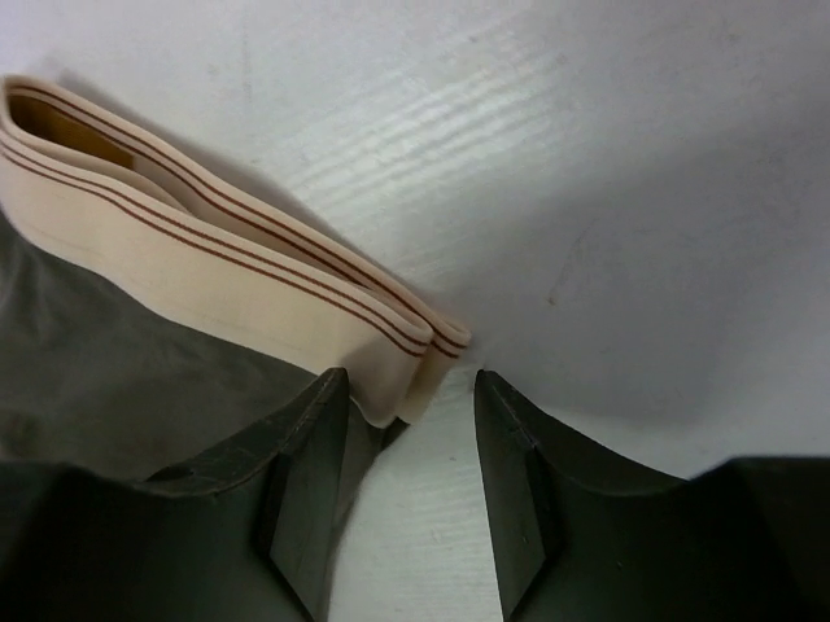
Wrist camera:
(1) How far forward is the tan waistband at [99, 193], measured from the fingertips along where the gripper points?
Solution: 32 mm along the approach axis.
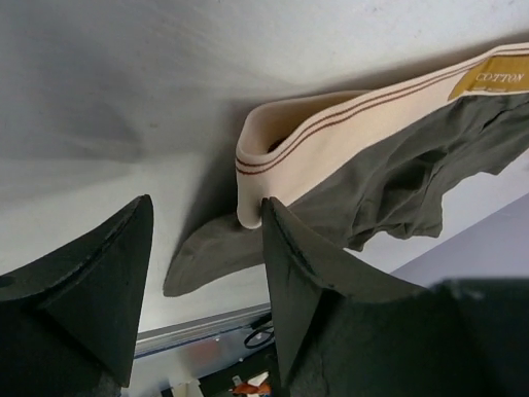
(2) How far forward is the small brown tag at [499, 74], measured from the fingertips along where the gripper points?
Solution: 80 mm along the approach axis.
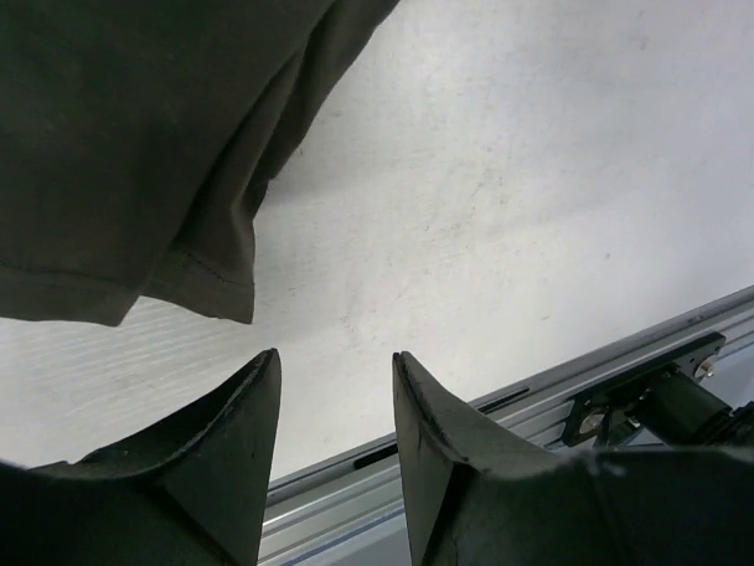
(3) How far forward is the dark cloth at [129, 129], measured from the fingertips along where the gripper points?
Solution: 52 mm along the approach axis.
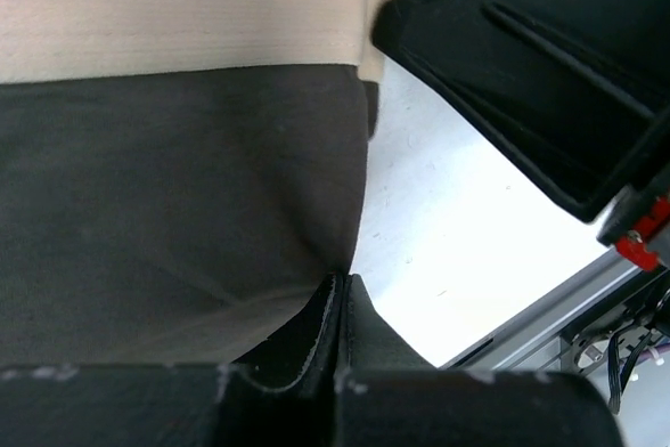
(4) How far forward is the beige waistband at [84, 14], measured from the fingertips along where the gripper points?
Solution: 17 mm along the approach axis.
